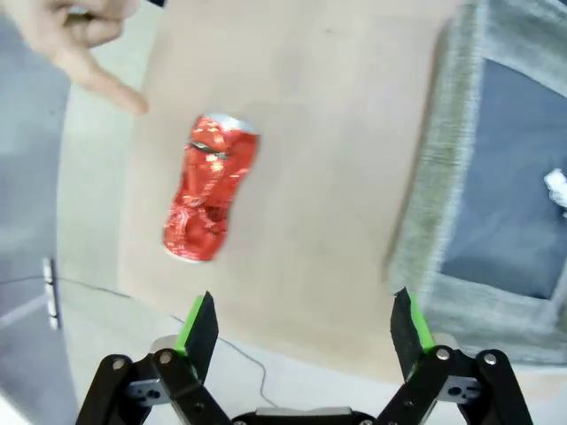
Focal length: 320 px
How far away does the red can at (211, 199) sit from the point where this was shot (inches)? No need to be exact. 10 inches, roughly.
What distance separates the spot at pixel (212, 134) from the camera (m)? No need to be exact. 0.23 metres or so.
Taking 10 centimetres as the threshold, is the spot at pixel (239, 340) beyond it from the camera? Yes.
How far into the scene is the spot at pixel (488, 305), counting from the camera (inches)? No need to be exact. 10 inches or so.
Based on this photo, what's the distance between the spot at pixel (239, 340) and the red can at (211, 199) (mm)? About 163 millimetres.
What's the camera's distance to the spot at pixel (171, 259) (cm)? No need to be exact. About 32 centimetres.
